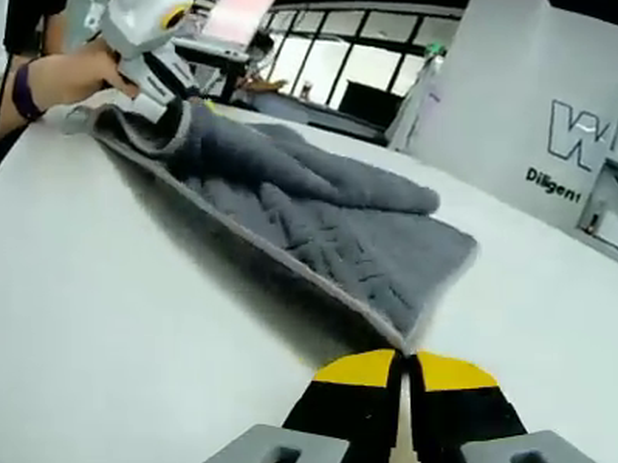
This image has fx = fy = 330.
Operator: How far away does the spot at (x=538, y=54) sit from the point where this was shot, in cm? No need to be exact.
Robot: 194
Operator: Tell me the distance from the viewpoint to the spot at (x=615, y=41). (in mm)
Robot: 1432
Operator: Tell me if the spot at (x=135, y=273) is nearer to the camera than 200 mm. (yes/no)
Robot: Yes
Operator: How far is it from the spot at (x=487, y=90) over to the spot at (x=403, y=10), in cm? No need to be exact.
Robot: 213
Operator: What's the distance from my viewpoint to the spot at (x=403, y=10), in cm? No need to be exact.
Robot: 348
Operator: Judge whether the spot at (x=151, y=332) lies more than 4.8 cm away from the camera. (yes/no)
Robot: Yes
